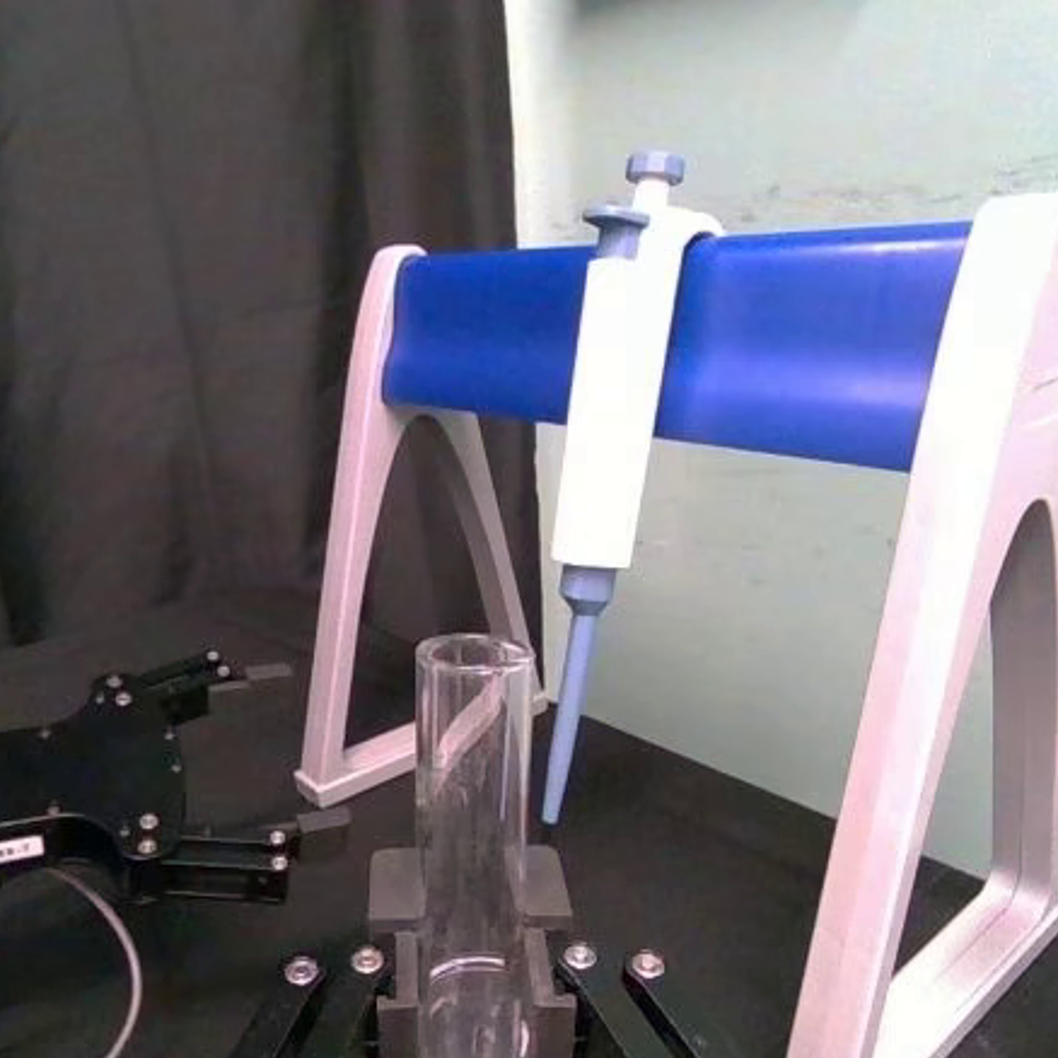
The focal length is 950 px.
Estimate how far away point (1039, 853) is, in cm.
35.4
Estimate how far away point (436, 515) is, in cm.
93.2
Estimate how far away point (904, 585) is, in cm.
26.0
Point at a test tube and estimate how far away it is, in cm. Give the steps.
Position in the image: (472, 677)
Edges: (421, 853), (522, 853)
Size in pixels = 522 − 421 = 101 px
Physical size ≈ 1.5 cm
Distance = focal length × physical size ÷ size in pixels = 950 × 1.5 ÷ 101 = 14.1 cm
